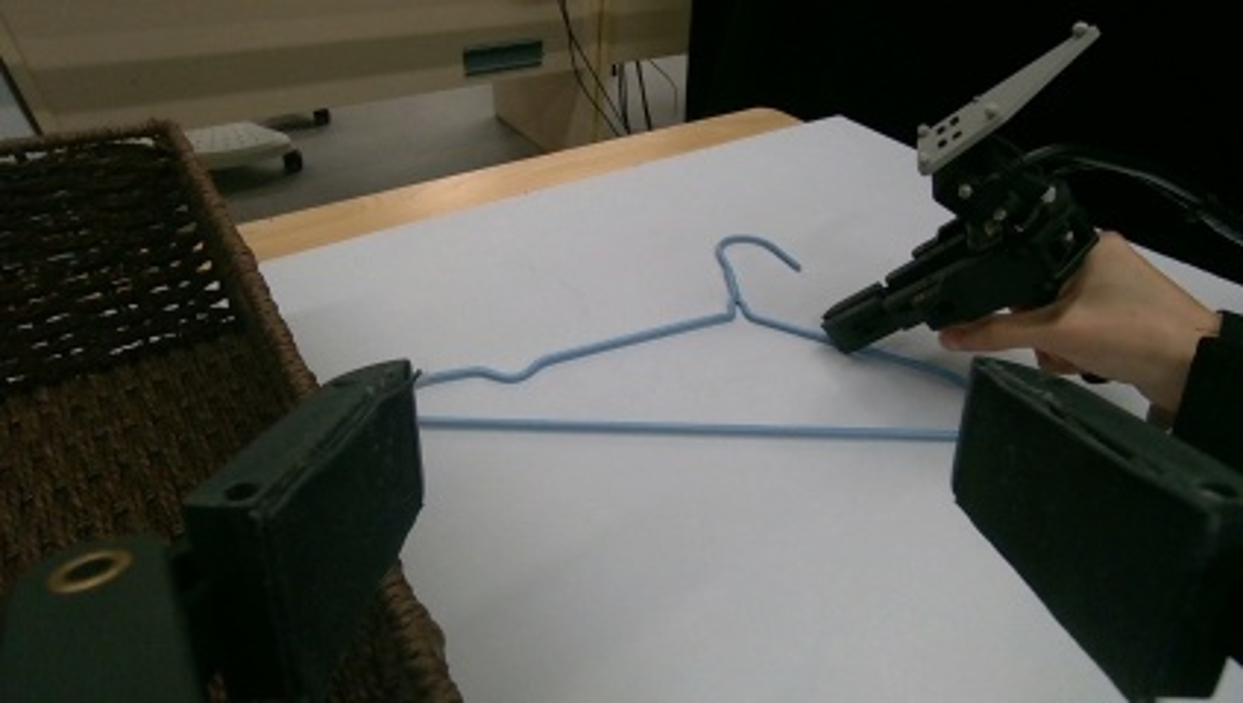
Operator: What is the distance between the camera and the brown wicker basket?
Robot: Somewhere near 335 mm.
